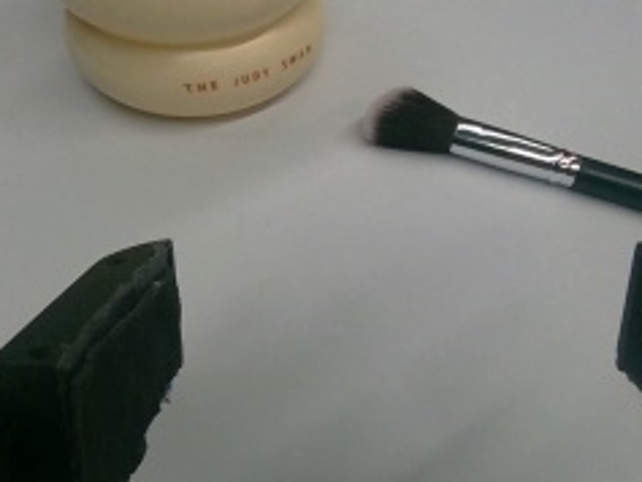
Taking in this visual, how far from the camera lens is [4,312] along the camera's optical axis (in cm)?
18.0

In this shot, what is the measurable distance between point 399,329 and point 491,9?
189 millimetres

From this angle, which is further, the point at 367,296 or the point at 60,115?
the point at 60,115

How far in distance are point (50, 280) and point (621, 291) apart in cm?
18.2

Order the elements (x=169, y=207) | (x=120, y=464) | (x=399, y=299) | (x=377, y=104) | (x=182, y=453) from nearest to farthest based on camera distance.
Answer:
1. (x=120, y=464)
2. (x=182, y=453)
3. (x=399, y=299)
4. (x=169, y=207)
5. (x=377, y=104)

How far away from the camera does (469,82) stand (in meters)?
0.250

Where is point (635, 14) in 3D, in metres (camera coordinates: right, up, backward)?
(0.158, 0.114, -0.286)

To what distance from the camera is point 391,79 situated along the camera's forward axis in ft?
0.825

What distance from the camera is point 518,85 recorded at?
0.250 m

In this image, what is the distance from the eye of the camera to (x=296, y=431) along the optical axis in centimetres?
15.8

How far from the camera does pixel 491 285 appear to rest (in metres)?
0.186

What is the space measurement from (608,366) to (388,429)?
0.068 meters

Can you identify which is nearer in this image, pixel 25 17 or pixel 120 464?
pixel 120 464

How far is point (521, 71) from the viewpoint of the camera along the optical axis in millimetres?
256

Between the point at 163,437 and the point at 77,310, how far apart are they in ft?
0.307

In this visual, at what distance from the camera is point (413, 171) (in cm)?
21.7

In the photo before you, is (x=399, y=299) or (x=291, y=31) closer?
(x=399, y=299)

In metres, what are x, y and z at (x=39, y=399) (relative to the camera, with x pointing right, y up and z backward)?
(-0.030, -0.017, -0.065)

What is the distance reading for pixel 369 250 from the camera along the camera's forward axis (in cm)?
19.5

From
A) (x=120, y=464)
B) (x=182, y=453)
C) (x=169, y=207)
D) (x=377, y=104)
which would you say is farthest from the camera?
(x=377, y=104)

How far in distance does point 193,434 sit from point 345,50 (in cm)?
17.9

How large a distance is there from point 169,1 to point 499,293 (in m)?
0.139

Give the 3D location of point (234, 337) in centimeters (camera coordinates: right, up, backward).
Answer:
(-2.5, -2.8, -17.5)
